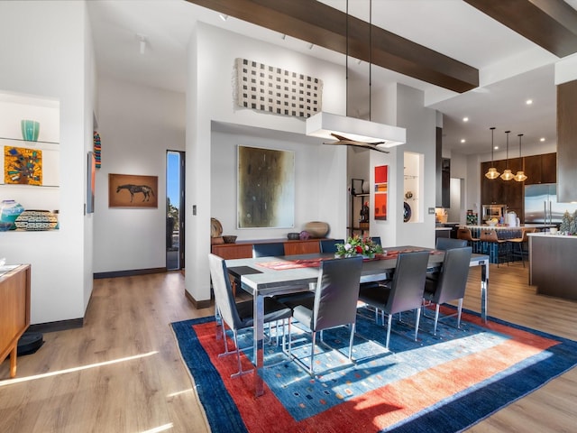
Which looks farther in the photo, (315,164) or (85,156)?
(315,164)

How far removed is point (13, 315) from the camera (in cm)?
240

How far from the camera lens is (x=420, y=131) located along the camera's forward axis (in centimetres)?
632

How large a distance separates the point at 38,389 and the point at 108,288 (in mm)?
3106

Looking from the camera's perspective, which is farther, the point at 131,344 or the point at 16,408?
the point at 131,344

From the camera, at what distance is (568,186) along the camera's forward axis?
4.50 meters

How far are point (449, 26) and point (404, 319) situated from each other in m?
3.84

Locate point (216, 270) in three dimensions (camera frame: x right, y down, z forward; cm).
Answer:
(-55, 41, 246)

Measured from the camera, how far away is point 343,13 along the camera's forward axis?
12.9ft

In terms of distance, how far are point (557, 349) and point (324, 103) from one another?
4211 millimetres

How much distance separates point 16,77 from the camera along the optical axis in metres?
3.15

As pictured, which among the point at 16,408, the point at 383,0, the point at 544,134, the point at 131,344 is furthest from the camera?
the point at 544,134

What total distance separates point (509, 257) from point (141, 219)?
8.86 meters

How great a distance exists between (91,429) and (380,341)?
2380 mm

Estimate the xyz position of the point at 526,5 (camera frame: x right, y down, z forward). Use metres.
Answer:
(2.52, -2.23, 3.36)

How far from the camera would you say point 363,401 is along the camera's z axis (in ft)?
6.91

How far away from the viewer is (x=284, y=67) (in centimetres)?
477

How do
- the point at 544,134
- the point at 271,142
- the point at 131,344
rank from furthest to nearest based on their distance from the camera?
the point at 544,134, the point at 271,142, the point at 131,344

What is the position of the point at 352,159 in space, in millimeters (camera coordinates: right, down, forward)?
(1960, -1741, 9672)

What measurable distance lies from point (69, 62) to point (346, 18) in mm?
3055

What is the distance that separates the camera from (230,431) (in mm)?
1827

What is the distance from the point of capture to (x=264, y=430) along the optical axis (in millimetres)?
1839

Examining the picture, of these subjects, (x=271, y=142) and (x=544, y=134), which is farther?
(x=544, y=134)
